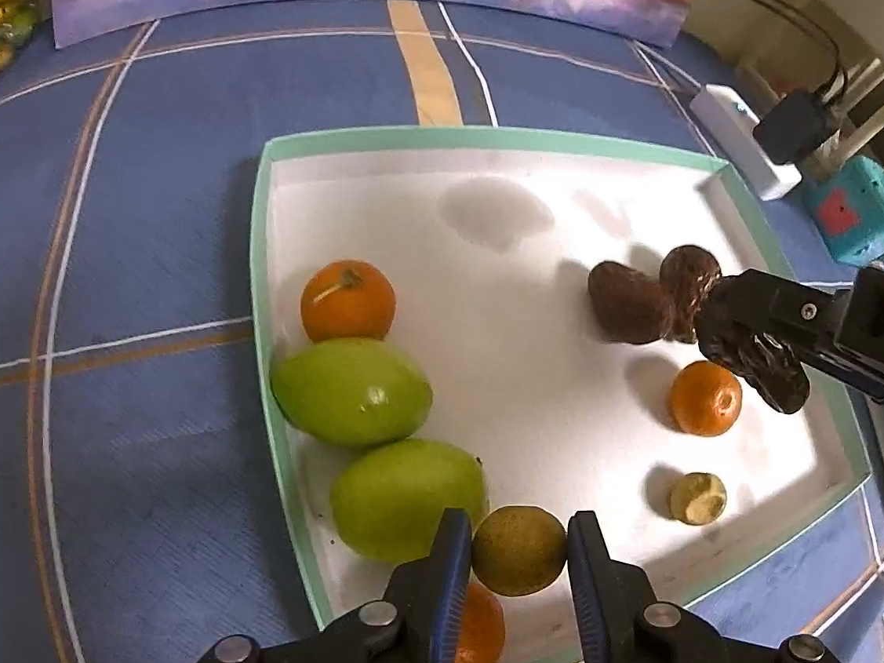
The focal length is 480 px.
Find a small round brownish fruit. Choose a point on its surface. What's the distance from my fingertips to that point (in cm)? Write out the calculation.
Where the fingertips would meet: at (511, 519), depth ≈ 13.1 cm
Small round brownish fruit: at (633, 308), depth ≈ 20.5 cm
Forward = object depth - fingertip depth = 20.5 - 13.1 = 7.4 cm
Right of the fingertips ≈ 5.4 cm
Down from the fingertips ≈ -7.3 cm
Total distance = √(forward² + right² + down²) = √(7.4² + 5.4² + (-7.3)²) = 11.7 cm
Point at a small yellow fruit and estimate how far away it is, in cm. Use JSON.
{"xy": [699, 496], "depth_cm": 19.1}
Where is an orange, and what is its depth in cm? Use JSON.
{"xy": [346, 301], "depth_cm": 15.6}
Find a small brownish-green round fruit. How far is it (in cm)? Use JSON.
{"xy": [520, 542], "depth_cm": 11.4}
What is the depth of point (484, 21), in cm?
30.3
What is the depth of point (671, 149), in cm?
26.1
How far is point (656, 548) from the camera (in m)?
0.198
